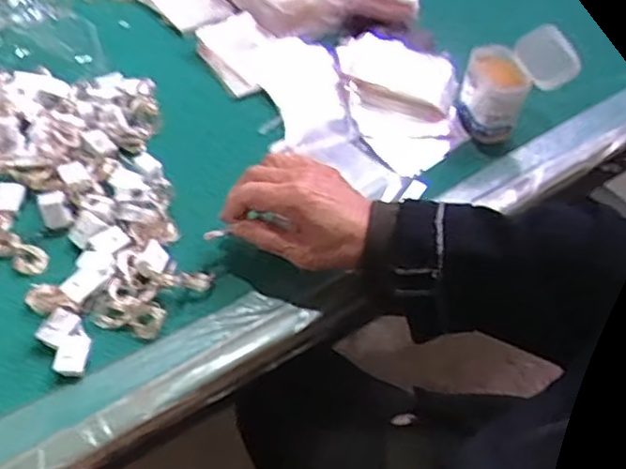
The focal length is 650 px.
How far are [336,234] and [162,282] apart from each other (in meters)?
0.144

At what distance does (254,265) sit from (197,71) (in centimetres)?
26.8

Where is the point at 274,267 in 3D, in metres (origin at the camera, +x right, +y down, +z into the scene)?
(-0.032, 0.028, 0.546)

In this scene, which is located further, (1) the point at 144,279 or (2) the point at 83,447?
(1) the point at 144,279

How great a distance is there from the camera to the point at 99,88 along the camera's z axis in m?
0.654

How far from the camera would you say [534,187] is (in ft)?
2.076

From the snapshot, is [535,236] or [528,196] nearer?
[535,236]

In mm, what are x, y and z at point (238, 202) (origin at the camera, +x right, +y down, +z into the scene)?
(-58, -25, 509)

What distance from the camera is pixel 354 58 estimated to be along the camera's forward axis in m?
0.708

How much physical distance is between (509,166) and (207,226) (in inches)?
11.62

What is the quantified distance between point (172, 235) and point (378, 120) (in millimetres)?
248

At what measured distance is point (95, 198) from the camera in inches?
21.72

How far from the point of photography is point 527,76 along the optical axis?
24.15 inches

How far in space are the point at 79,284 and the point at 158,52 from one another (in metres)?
0.327

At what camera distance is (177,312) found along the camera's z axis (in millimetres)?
513

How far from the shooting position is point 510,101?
24.45 inches

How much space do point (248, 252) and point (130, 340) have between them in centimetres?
12.1

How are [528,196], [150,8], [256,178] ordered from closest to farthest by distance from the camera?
[256,178] → [528,196] → [150,8]

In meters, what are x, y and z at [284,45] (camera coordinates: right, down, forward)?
(-0.032, -0.214, 0.740)

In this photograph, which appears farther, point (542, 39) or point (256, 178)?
point (542, 39)

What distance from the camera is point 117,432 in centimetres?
44.7

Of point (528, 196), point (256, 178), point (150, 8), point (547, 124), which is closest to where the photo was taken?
point (256, 178)

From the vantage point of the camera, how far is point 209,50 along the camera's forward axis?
725 mm
